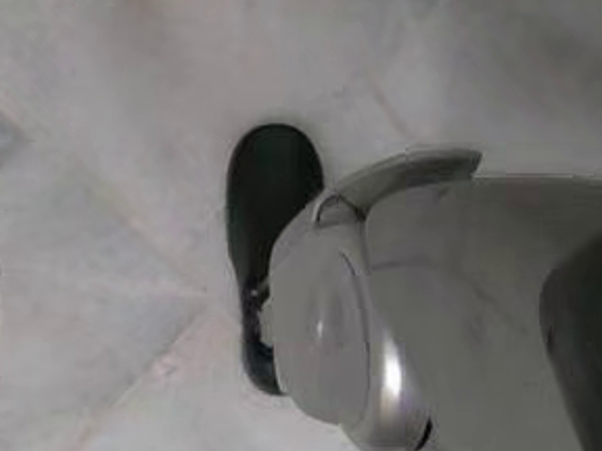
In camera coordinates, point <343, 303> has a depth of 0.271 m.
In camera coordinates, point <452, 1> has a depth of 0.605 m.
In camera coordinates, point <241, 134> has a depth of 0.598 m.
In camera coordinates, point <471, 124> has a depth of 0.616 m.
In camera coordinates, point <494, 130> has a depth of 0.618 m.
